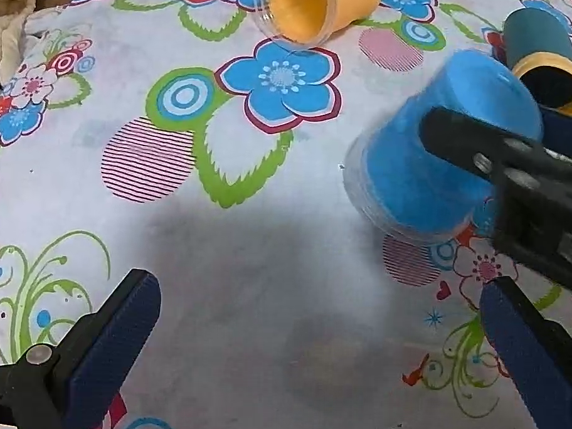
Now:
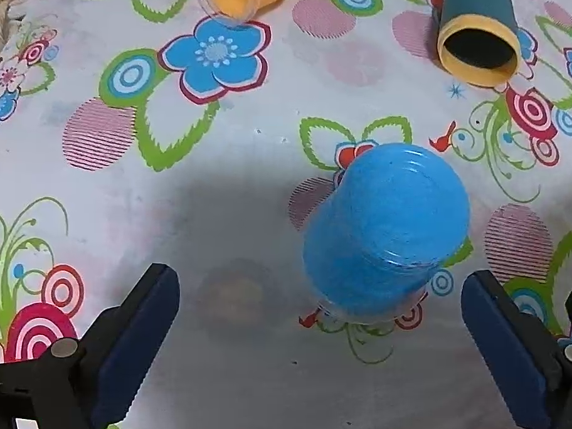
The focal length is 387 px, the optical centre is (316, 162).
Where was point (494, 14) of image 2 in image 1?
[562, 52]
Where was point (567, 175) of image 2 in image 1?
out of view
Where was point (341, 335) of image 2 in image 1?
[447, 391]
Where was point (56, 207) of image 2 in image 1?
[93, 244]
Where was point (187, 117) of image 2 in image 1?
[257, 147]
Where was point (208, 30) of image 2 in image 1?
[270, 53]
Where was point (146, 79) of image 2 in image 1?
[204, 101]
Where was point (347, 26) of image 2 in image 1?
[415, 59]
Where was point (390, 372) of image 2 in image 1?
[495, 424]
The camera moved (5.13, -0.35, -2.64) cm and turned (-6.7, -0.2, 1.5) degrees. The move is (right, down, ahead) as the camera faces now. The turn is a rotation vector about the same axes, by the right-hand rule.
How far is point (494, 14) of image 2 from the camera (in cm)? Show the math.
Match in image 1: (562, 52)
Lens distortion: too large to triangulate
Depth by eye ≈ 25.5 cm
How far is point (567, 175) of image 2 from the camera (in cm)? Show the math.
Match in image 1: out of view, so can't triangulate
Depth by eye ≈ 25.9 cm
